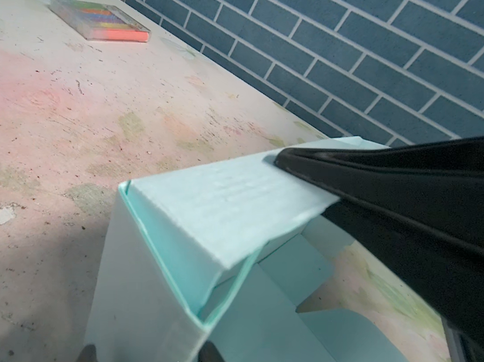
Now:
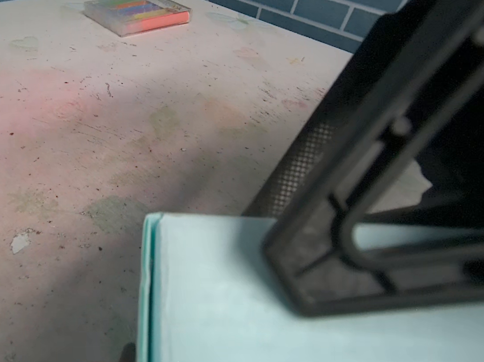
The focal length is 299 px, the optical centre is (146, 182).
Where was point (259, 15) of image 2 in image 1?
[202, 50]
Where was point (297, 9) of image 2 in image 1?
[233, 54]
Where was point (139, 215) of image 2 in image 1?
[115, 199]
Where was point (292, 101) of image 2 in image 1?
[231, 128]
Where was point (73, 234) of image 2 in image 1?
[57, 212]
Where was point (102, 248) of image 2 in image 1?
[85, 228]
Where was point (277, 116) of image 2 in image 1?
[220, 138]
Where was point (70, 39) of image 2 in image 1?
[37, 29]
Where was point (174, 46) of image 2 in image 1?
[136, 60]
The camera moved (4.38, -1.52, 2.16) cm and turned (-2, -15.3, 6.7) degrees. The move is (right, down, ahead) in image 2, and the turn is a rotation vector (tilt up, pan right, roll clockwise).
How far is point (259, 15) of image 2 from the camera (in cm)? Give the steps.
Same point in image 1: (202, 50)
Lens distortion: small, but non-square pixels can throw off triangulation
Depth by eye ≈ 60.8 cm
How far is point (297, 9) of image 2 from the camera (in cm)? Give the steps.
Same point in image 1: (233, 54)
Lens distortion: small, but non-square pixels can throw off triangulation
Depth by eye ≈ 55.6 cm
